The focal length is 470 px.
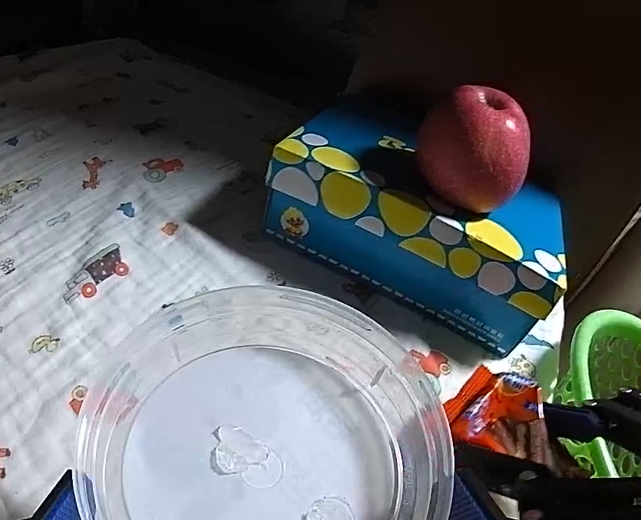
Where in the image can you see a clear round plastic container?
(263, 470)

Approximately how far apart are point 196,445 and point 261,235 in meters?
0.279

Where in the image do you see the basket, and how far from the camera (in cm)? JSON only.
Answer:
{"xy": [616, 363], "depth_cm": 39.7}

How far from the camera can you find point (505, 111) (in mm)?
296

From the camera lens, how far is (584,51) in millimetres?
342

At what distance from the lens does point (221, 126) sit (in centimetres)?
51.1

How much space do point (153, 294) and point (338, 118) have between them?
0.685 ft

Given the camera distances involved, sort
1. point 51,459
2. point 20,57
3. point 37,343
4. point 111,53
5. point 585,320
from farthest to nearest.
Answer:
point 111,53 > point 20,57 > point 585,320 > point 37,343 > point 51,459

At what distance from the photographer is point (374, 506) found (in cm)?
10.8

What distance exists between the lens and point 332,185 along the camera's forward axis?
32.3 cm

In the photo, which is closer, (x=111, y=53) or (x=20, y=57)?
(x=20, y=57)

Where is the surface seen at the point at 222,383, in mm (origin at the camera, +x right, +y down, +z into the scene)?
(-26, 32, 119)

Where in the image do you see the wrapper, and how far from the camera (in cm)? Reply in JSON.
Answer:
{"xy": [497, 420], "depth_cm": 22.4}

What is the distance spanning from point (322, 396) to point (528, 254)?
23.8 cm

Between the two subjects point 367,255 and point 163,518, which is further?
point 367,255

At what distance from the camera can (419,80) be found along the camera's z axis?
0.429m

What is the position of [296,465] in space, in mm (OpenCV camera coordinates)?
(-5, 52, 111)

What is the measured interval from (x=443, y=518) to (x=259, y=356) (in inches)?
2.55

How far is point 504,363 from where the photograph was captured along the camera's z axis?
347mm

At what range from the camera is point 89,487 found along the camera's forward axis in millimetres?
94
